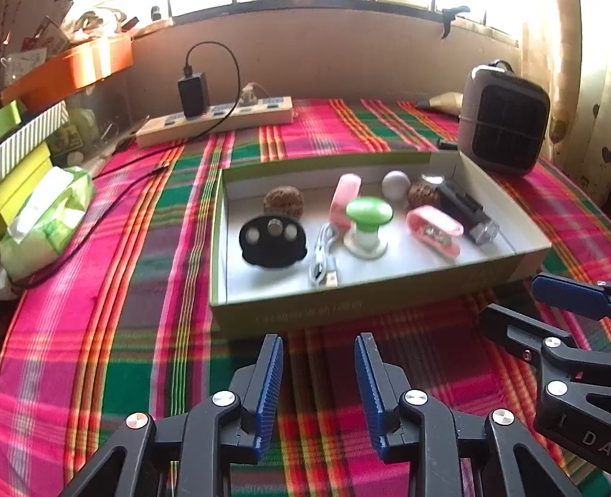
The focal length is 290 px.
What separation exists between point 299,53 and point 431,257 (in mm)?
517

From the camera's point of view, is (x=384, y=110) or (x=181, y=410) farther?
(x=384, y=110)

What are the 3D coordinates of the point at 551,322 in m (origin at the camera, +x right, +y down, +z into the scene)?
(0.186, 0.052, 0.158)

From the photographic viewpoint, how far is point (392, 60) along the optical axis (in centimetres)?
51.6

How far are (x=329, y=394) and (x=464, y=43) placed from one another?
72.5 centimetres

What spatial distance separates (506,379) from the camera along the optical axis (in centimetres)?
13.4

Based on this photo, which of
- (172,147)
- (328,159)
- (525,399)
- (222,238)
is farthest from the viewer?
(172,147)

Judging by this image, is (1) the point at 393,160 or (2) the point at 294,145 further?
(2) the point at 294,145

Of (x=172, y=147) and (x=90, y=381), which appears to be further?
(x=172, y=147)

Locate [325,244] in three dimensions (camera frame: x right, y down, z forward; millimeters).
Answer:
(14, -3, 212)

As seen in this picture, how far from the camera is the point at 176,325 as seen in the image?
0.570 ft

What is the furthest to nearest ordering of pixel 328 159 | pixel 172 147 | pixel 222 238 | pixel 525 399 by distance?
pixel 172 147, pixel 328 159, pixel 222 238, pixel 525 399

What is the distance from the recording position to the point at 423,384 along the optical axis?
0.459 feet

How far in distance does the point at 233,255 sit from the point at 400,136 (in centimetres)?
30.3

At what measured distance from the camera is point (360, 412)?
0.13 m

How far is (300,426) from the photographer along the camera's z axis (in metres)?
0.13

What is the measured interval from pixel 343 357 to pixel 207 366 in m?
0.08

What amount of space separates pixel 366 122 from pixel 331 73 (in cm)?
20.9

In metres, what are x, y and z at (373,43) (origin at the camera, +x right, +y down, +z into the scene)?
(0.135, -0.430, 0.492)

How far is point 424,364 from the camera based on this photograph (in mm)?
149

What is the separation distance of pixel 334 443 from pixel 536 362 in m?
0.10

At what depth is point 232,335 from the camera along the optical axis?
0.16m

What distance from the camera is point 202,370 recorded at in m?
0.15
